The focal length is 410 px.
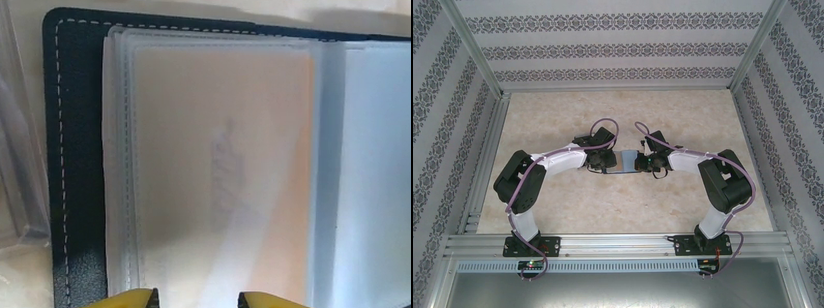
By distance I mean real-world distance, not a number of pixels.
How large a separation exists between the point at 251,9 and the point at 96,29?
0.048 meters

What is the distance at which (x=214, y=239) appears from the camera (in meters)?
0.118

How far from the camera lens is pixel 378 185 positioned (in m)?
0.137

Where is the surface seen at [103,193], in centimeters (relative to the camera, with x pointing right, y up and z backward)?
(-2.7, -1.1, -10.8)

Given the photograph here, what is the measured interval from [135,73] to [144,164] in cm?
2.4

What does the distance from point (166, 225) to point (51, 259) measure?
0.112 ft

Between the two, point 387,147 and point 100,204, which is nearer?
point 100,204

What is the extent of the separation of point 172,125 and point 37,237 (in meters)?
0.048

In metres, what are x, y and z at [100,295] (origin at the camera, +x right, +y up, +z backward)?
(-0.029, -0.040, -0.113)

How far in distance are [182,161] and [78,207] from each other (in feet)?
0.100

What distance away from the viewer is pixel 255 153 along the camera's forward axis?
11.9 cm

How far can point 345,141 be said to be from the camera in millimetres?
129

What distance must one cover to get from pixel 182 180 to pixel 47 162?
37 mm

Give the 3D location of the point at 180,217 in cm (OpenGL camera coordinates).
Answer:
(-0.7, -1.8, -11.3)

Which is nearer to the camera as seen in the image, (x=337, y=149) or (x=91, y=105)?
(x=91, y=105)

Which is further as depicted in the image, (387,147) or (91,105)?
(387,147)

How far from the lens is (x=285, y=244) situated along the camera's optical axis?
5.00 inches

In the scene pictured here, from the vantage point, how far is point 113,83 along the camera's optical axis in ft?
0.336

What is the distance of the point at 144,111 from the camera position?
0.106m

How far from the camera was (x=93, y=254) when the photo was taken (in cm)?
11.0

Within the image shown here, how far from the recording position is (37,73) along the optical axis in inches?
4.15
